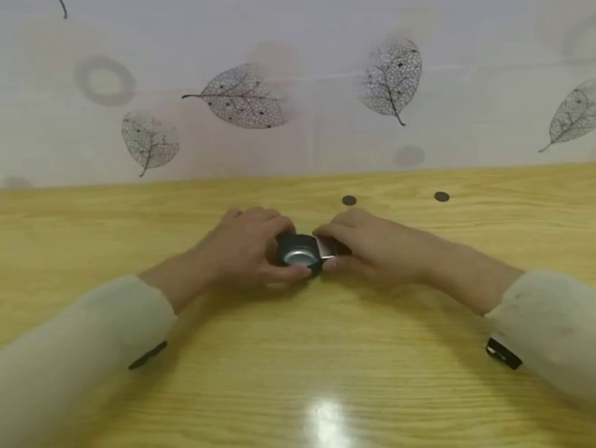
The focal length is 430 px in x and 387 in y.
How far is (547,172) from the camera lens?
0.63m

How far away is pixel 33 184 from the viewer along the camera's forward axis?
1.998ft

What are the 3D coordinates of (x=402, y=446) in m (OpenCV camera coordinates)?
(0.086, 0.204, 0.381)

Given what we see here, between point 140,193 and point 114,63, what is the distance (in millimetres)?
205

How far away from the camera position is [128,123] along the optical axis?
0.55m

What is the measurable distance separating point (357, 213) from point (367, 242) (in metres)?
0.05

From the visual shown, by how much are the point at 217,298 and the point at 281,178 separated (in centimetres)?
23.5

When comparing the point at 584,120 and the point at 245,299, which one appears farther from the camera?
the point at 584,120

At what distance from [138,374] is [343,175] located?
1.303 feet

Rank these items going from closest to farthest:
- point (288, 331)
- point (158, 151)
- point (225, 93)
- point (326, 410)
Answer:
point (326, 410), point (288, 331), point (225, 93), point (158, 151)

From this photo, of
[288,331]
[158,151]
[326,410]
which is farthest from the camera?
[158,151]

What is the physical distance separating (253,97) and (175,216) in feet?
0.68

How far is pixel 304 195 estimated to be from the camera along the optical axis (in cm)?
60.9

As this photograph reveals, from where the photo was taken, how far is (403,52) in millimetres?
505

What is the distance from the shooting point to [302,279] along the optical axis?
1.574 ft

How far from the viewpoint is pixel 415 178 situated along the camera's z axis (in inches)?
25.06

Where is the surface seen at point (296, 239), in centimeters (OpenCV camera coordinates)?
(-0.3, 2.1, 53.1)

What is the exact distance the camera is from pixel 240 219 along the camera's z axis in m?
0.46

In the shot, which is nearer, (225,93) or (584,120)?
(225,93)

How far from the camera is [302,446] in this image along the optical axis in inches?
14.91

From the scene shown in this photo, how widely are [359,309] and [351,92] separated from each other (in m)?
0.29

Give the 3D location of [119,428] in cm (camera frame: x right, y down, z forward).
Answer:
(-15.8, 19.9, 38.5)
